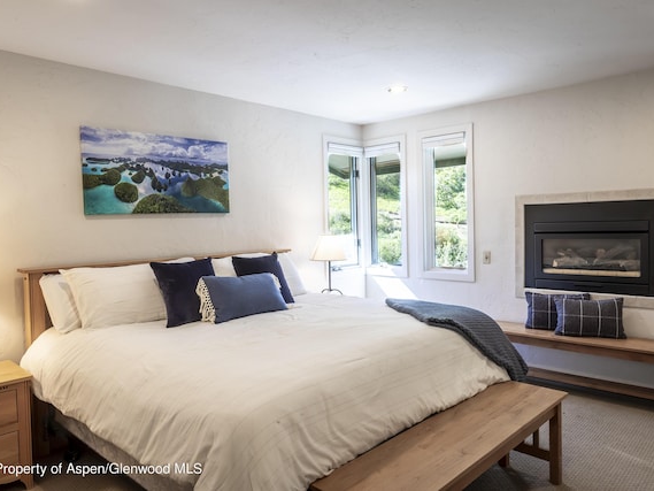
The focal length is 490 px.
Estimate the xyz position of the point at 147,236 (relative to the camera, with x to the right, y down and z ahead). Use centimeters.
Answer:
(-135, -7, 368)

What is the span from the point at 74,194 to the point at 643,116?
4.13 meters

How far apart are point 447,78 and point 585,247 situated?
5.86 ft

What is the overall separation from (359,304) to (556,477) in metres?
1.58

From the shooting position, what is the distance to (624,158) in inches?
150

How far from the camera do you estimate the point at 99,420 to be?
87.8 inches

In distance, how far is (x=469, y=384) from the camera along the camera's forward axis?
264cm

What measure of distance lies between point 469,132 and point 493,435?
10.3 feet

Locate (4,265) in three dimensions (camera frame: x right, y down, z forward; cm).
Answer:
(-198, 12, 298)

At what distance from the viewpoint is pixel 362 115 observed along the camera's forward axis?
501 centimetres

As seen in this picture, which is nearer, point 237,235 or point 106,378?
point 106,378

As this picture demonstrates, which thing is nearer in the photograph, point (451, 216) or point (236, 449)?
point (236, 449)

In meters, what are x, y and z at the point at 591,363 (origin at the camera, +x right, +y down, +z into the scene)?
(2.14, 0.96, 4.04)

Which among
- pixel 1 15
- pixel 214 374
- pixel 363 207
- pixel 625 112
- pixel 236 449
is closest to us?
pixel 236 449

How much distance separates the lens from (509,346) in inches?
120

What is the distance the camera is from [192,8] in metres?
2.46

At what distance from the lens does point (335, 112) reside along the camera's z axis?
4.83 metres

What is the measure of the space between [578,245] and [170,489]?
3.59 m

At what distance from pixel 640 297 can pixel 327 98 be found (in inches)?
116

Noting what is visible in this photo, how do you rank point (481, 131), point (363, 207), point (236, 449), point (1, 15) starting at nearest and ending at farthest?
1. point (236, 449)
2. point (1, 15)
3. point (481, 131)
4. point (363, 207)

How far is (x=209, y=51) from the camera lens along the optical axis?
3.07 meters

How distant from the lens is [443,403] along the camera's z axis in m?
2.44
